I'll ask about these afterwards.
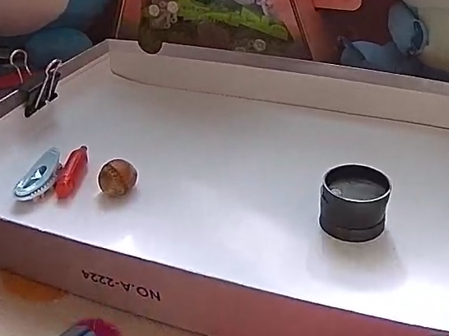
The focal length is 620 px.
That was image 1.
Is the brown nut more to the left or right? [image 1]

left

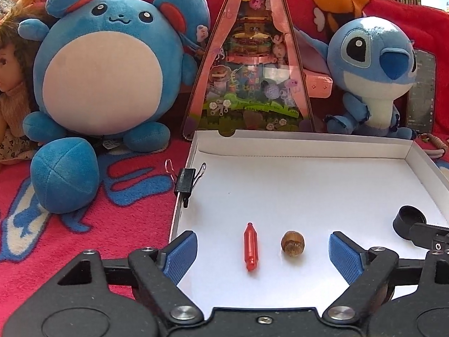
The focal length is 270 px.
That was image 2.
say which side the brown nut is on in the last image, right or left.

right

